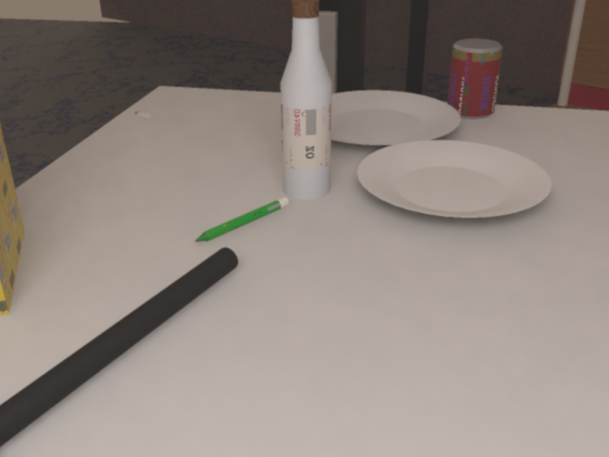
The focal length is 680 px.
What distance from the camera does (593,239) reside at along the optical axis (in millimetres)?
750

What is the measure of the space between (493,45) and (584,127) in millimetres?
183

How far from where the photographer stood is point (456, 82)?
107.5 cm

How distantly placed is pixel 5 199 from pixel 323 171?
0.36 metres

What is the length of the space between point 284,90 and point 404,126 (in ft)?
1.04

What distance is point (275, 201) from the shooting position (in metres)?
0.81

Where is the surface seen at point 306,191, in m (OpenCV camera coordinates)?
(0.003, -0.045, 0.838)

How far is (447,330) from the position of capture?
61.0 centimetres

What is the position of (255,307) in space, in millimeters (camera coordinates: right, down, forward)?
(-46, 74, 642)

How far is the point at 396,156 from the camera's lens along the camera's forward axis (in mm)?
921

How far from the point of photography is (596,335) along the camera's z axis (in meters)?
0.60

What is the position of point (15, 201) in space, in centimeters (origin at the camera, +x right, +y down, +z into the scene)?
(-31.9, -3.0, 74.3)

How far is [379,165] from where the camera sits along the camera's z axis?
35.23 inches

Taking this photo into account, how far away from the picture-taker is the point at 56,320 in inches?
24.60

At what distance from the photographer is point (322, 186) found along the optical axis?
2.760 feet

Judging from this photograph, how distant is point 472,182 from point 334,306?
32.0 centimetres

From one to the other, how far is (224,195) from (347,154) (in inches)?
8.12
